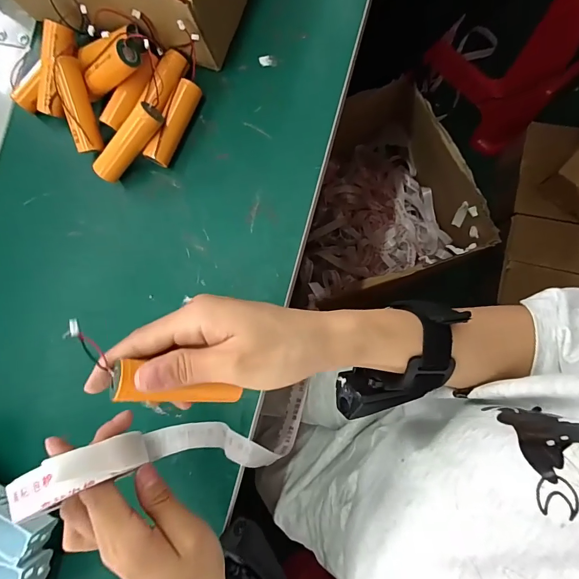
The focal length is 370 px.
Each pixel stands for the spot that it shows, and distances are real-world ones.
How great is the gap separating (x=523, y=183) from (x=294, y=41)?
2.311 feet

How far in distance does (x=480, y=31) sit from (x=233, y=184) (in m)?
1.095

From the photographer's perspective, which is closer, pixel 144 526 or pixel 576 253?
pixel 144 526

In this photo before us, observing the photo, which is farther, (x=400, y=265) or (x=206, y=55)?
(x=400, y=265)

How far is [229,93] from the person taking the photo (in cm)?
32.8

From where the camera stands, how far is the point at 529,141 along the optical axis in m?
0.804

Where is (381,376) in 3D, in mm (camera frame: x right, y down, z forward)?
(64, 61, 260)

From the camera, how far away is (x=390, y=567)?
0.219 meters

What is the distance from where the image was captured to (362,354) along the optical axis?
0.706ft

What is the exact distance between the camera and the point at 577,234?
2.596 feet

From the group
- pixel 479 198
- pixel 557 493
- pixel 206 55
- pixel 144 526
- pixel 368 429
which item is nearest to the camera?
pixel 557 493

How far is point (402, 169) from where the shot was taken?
0.917 meters

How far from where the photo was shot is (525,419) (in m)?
0.207

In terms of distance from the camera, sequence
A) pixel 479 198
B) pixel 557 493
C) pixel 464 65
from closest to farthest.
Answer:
pixel 557 493 → pixel 479 198 → pixel 464 65

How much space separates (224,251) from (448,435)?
0.216 meters

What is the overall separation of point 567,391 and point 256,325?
0.550ft

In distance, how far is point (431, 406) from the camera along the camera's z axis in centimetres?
36.5

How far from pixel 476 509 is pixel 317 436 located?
0.317 metres

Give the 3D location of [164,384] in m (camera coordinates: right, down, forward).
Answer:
(-0.064, 0.048, 0.190)

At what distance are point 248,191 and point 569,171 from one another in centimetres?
75.6

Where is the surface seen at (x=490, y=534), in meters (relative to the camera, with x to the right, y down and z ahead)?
(0.098, 0.120, 0.182)

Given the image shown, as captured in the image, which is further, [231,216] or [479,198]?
[479,198]

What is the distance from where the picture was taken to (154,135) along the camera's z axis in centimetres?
30.7
